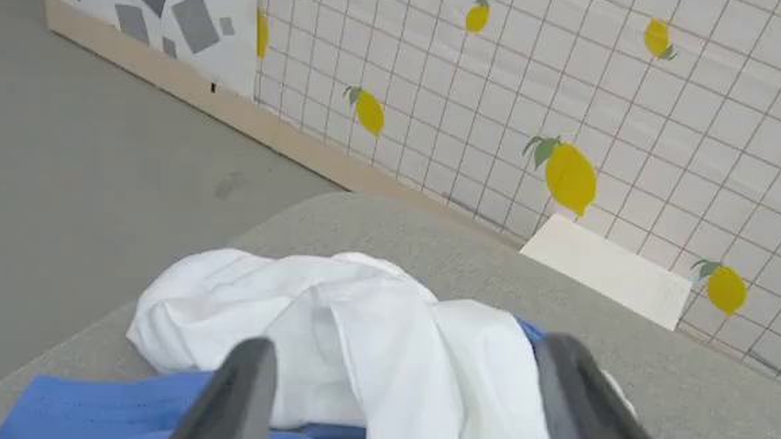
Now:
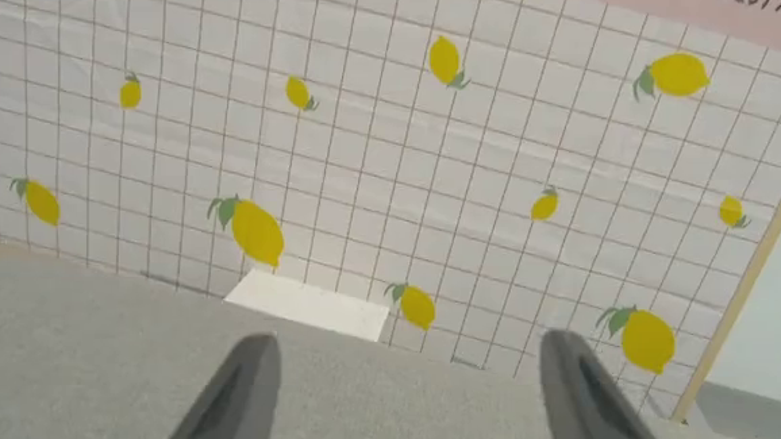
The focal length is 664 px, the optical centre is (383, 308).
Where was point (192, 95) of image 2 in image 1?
[540, 26]
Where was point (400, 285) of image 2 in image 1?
[713, 263]
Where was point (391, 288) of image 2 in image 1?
[701, 263]
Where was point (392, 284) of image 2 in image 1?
[704, 259]
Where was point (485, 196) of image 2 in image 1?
out of view
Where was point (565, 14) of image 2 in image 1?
out of view
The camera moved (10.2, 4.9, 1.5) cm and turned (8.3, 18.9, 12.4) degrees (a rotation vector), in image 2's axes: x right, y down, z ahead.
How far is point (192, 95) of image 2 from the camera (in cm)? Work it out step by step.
In image 1: (540, 26)
Lens distortion: small
With the camera's turn undone = (540, 26) rotated by (-8.3, -18.9, -12.4) degrees = (267, 133)
Parallax in x = 267 - 192 = 75 px
Pixels from centre = 267 - 383 = -116 px
Depth = (focal length × move right - pixels from centre × move ahead) / parallax = (664 × 10.2 - (-116) × 1.5) / 75 = (6772.8 - (-174)) / 75 = 6946.8 / 75 = 92.6 cm
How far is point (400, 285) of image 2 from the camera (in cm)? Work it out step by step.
In image 1: (713, 263)
Lens distortion: small
With the camera's turn undone = (713, 263) rotated by (-8.3, -18.9, -12.4) degrees = (466, 319)
Parallax in x = 466 - 400 = 66 px
Pixels from centre = 466 - 383 = 83 px
Depth = (focal length × move right - pixels from centre × move ahead) / parallax = (664 × 10.2 - 83 × 1.5) / 66 = (6772.8 - 124.5) / 66 = 6648.3 / 66 = 100.7 cm
